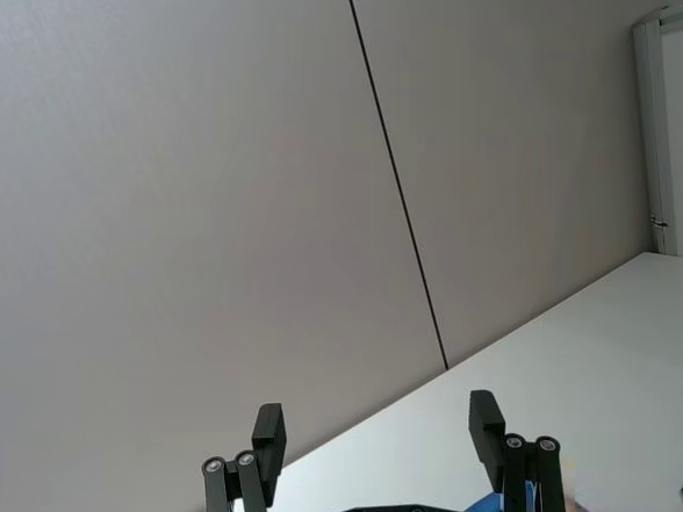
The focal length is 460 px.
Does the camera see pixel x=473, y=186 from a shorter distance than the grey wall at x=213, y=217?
nope
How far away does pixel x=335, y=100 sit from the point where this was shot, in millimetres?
490
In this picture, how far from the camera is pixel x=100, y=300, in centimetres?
42
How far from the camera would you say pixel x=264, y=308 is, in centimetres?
49
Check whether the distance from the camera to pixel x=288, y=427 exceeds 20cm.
yep
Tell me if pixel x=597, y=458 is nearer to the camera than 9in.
nope
